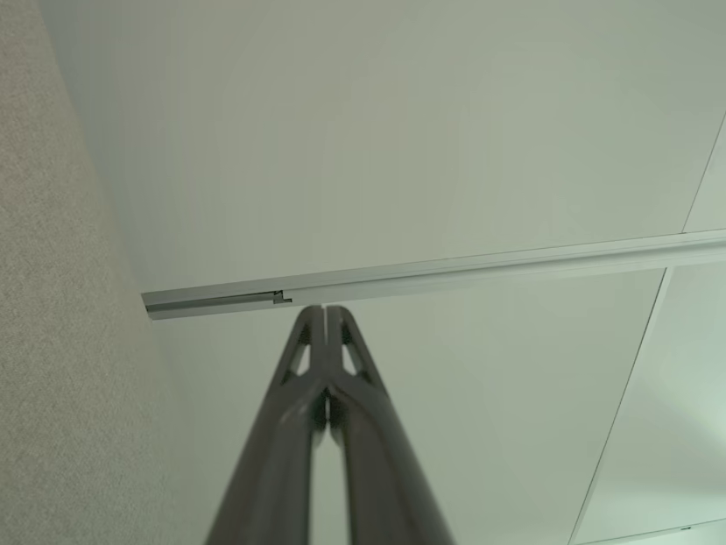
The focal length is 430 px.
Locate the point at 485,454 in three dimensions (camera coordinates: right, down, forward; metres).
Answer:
(0.292, 0.433, 1.029)

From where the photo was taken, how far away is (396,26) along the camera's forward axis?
56.5cm

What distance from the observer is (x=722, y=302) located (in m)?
0.867

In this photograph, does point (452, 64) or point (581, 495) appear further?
point (581, 495)

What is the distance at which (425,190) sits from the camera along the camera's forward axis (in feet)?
2.236

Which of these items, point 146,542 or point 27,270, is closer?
point 27,270

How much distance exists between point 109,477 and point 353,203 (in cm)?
49.8

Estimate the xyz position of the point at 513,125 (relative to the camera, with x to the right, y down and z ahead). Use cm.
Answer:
(21.6, -21.1, 63.7)

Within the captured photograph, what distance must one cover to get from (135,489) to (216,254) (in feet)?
1.411

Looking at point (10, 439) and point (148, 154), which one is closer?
point (10, 439)

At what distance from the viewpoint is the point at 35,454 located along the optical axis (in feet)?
0.718

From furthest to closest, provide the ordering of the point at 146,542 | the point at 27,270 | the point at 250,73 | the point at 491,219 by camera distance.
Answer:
the point at 491,219
the point at 250,73
the point at 146,542
the point at 27,270

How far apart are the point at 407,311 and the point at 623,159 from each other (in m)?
0.415

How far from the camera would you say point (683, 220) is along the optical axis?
745 mm

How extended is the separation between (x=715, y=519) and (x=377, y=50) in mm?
1630

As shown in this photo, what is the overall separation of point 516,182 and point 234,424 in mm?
732

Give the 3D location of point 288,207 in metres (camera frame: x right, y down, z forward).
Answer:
(-0.118, -0.104, 0.679)

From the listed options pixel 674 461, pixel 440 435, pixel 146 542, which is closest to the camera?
pixel 146 542

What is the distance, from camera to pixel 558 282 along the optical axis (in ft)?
2.628

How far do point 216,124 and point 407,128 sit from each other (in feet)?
0.896

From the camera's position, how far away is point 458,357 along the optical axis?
865mm

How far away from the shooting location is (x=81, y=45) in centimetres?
53.3

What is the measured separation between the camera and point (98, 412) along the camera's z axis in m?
0.293
